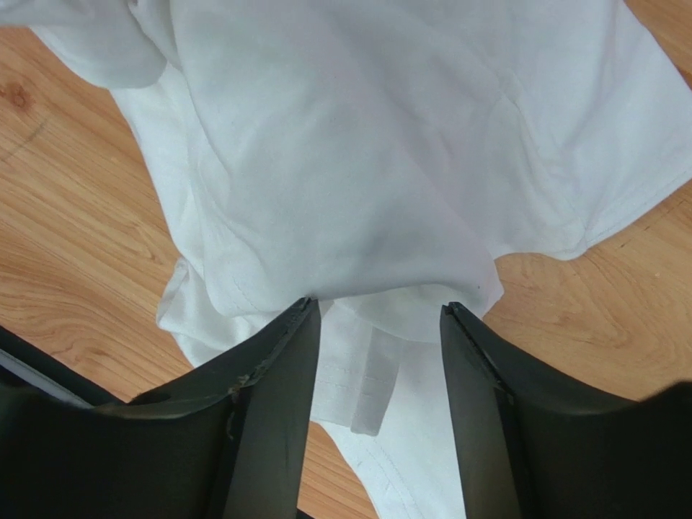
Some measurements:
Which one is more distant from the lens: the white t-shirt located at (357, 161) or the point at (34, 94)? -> the point at (34, 94)
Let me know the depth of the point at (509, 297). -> 20.7 cm
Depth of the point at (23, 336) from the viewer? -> 26.1 cm
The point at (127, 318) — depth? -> 24.7 cm
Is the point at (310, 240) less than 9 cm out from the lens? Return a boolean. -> false
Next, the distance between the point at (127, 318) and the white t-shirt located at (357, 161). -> 17.0 cm
